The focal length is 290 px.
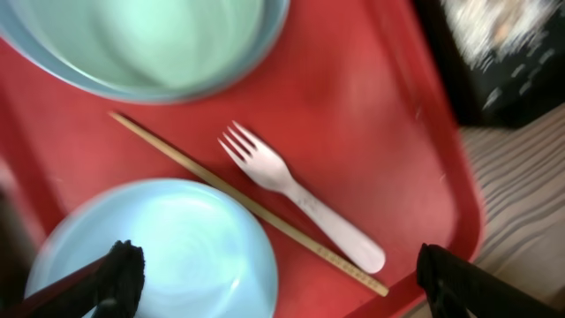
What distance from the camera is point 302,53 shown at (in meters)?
0.220

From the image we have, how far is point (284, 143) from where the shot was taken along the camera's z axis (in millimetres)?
214

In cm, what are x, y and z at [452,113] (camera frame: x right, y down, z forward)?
(14.1, -3.9, 23.8)

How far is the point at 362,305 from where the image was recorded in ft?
0.744

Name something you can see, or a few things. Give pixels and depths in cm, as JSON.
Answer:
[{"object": "wooden stick", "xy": [252, 210], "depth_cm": 20.3}, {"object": "white fork", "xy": [300, 199], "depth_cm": 20.8}, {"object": "small pale bowl", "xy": [169, 252], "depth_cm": 19.1}]

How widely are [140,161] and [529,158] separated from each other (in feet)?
1.135

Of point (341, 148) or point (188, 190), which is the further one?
point (341, 148)

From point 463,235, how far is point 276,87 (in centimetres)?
20.3

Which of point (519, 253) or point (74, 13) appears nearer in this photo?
point (74, 13)

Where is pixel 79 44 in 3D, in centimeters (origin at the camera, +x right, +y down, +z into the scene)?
(-12.7, -7.2, 17.7)

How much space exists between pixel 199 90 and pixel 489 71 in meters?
0.260

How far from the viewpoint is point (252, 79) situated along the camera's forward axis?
21.0 cm

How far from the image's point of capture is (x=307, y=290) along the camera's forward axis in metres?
0.216

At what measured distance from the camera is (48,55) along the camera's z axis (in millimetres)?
167

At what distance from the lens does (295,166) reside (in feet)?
0.709

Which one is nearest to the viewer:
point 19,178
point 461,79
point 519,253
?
point 19,178

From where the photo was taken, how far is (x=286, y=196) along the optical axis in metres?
0.212

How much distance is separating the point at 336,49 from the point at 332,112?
0.051 metres
